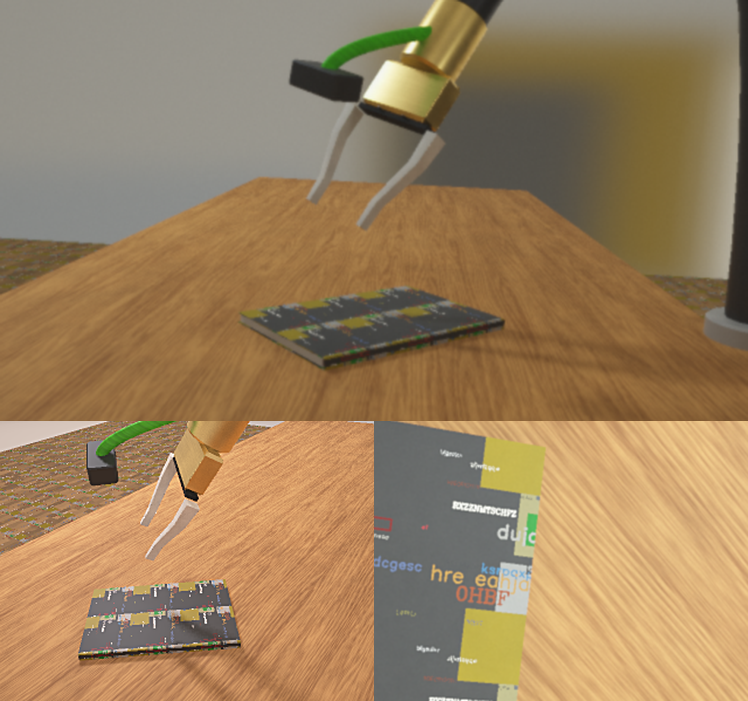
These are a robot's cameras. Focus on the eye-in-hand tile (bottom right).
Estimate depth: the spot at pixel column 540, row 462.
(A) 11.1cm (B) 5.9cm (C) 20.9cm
C
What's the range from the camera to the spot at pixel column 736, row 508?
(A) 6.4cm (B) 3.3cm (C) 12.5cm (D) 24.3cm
D
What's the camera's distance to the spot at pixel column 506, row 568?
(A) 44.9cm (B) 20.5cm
B
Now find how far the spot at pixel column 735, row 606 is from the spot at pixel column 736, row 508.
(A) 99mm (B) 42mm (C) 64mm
B
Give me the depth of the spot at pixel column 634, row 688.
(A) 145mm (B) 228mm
B
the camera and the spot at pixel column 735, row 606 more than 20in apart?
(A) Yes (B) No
B
